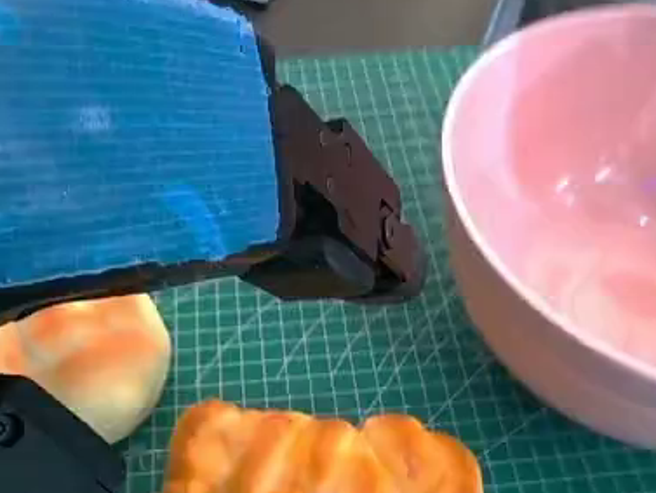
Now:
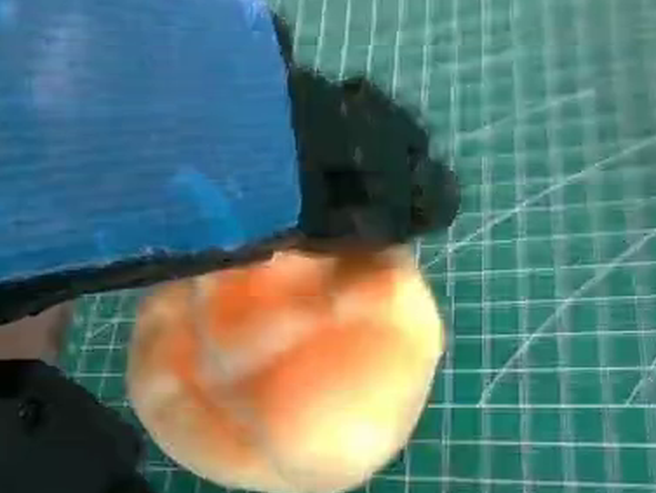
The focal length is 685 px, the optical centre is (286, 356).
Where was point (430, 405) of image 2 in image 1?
[166, 387]
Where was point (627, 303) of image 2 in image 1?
[274, 327]
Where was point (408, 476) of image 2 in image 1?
[154, 428]
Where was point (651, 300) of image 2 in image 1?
[286, 324]
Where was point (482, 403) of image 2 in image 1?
[197, 384]
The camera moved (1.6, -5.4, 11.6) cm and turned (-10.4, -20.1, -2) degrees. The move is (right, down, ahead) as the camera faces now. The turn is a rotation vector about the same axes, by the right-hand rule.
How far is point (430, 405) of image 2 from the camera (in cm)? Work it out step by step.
In image 1: (166, 387)
Lens distortion: small
With the camera's turn undone = (166, 387) rotated by (10.4, 20.1, 2) degrees = (411, 261)
Parallax in y = 261 - 405 = -144 px
Pixels from centre = 261 - 356 = -95 px
Depth = (focal length * move down - pixels from centre * move ahead) / parallax = (685 * (-5.4) - (-95) * 11.6) / (-144) = (-3699 - (-1102)) / (-144) = -2597 / (-144) = 18.0 cm
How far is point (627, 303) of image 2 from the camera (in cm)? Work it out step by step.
In image 1: (274, 327)
Lens distortion: small
With the camera's turn undone = (274, 327) rotated by (10.4, 20.1, 2) degrees = (530, 197)
Parallax in y = 197 - 303 = -106 px
Pixels from centre = 197 - 356 = -159 px
Depth = (focal length * move down - pixels from centre * move ahead) / parallax = (685 * (-5.4) - (-159) * 11.6) / (-106) = (-3699 - (-1844.4)) / (-106) = -1854.6 / (-106) = 17.5 cm
